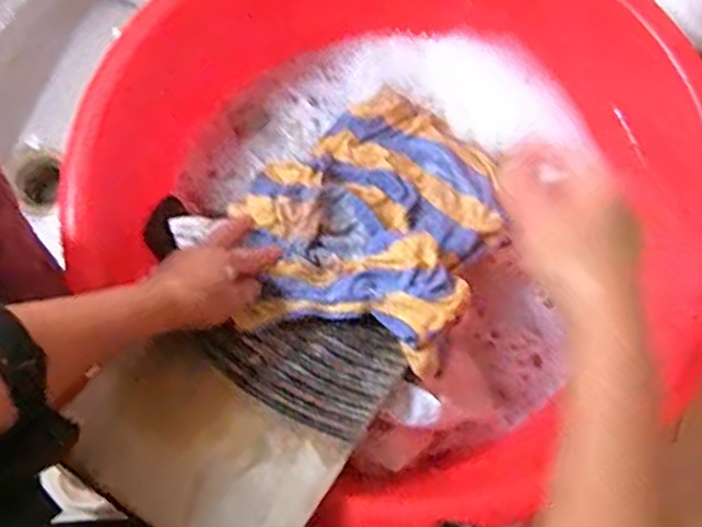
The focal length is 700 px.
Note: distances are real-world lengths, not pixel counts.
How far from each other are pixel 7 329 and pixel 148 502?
0.157 meters

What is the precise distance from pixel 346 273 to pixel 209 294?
13.0 centimetres

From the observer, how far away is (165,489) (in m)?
0.489

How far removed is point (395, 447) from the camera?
62.1 cm

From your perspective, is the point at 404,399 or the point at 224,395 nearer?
the point at 224,395

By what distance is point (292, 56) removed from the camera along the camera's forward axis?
2.581 feet

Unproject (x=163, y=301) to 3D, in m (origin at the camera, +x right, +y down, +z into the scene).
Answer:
(-0.130, 0.026, 0.478)

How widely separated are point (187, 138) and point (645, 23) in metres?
0.469

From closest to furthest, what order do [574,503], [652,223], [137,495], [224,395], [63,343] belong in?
[574,503]
[63,343]
[137,495]
[224,395]
[652,223]

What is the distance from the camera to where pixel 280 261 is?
0.595m

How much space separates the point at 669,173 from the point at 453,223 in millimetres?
207

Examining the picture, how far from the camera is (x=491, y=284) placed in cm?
72.0

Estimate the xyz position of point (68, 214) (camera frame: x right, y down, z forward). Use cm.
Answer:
(-24.4, -4.2, 59.5)

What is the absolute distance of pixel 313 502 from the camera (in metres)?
0.500

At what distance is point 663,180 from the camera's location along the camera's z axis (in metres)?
0.670

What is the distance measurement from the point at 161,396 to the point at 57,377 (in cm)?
11.2

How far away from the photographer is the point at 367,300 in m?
0.587

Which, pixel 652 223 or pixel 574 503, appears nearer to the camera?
pixel 574 503

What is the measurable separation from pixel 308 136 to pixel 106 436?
1.357 ft

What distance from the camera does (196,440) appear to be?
1.691 ft

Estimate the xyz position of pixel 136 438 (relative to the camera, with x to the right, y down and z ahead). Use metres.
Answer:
(-0.157, 0.128, 0.503)

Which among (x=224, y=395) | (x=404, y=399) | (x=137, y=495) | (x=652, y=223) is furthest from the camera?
(x=652, y=223)

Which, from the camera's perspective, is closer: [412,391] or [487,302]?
[412,391]
